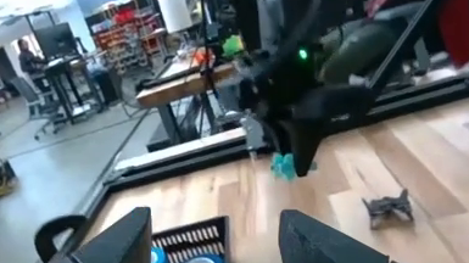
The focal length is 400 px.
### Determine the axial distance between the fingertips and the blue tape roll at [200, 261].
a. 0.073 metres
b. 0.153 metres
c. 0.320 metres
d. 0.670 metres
c. 0.320 metres

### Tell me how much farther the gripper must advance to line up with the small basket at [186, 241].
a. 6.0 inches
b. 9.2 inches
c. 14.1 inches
c. 14.1 inches

